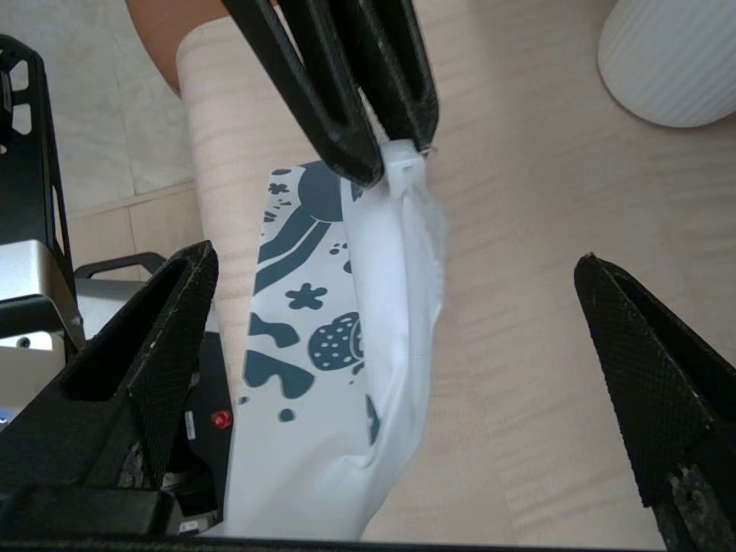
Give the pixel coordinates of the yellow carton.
No yellow carton in view, so I can't say.
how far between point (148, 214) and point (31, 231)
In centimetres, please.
Best guess: 76.7cm.
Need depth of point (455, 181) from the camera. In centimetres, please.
Looks like 27.6cm.
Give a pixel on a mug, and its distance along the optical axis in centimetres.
(708, 54), 22.4cm
